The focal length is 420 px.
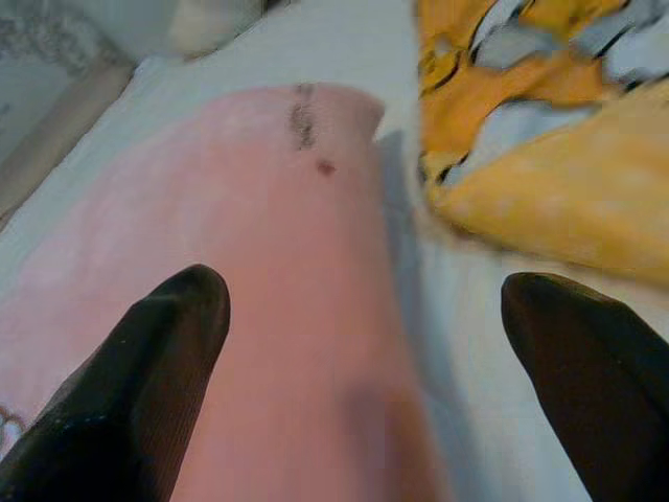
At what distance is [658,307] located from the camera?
20.1cm

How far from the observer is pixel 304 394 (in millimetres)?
156

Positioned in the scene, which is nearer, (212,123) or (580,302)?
(580,302)

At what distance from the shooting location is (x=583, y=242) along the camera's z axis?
0.220 meters

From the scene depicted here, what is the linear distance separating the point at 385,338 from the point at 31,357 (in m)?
0.166

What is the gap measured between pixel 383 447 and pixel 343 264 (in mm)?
80

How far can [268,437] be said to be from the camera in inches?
5.78

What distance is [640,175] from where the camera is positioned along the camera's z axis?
0.695 feet

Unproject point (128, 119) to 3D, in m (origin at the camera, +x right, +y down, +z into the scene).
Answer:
(-0.431, -0.275, 0.896)

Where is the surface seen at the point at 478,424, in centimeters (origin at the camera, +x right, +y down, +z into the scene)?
(7.3, 8.7, 21.1)

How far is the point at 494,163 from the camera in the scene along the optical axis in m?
0.261

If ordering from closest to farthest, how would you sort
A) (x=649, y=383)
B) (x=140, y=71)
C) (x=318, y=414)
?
(x=649, y=383) < (x=318, y=414) < (x=140, y=71)

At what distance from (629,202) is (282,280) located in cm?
17.4

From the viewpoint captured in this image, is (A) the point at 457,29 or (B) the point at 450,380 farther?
(A) the point at 457,29

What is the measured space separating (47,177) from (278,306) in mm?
930

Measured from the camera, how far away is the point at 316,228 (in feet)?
0.680

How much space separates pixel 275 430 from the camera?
0.148 m

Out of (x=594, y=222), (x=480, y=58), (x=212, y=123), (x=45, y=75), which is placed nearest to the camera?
(x=594, y=222)

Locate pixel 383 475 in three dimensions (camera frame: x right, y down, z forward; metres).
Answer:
(0.017, 0.076, 0.144)

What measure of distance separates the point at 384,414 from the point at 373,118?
0.244 meters

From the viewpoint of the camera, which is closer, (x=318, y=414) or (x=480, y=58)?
(x=318, y=414)

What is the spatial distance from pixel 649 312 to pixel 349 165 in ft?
0.556

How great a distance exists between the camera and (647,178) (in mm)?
209
